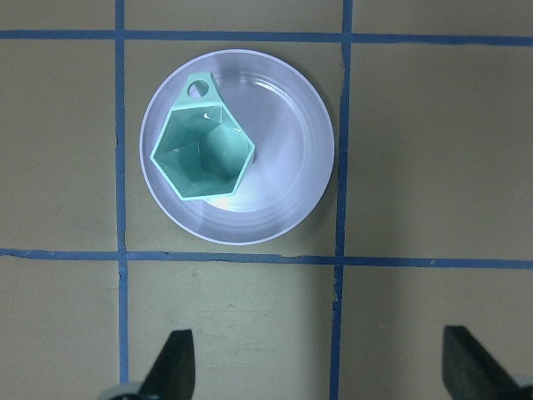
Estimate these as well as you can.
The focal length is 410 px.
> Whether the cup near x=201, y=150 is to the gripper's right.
No.
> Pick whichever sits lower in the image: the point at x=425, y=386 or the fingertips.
The point at x=425, y=386 is lower in the image.
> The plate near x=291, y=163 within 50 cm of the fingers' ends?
Yes.
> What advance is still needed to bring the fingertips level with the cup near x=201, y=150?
0.290 m more.
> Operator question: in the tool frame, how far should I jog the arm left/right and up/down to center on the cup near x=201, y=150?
The gripper should go 0.102 m left and 0.070 m up.
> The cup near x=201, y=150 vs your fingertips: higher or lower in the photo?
In the photo, the cup near x=201, y=150 appears higher than the fingertips.
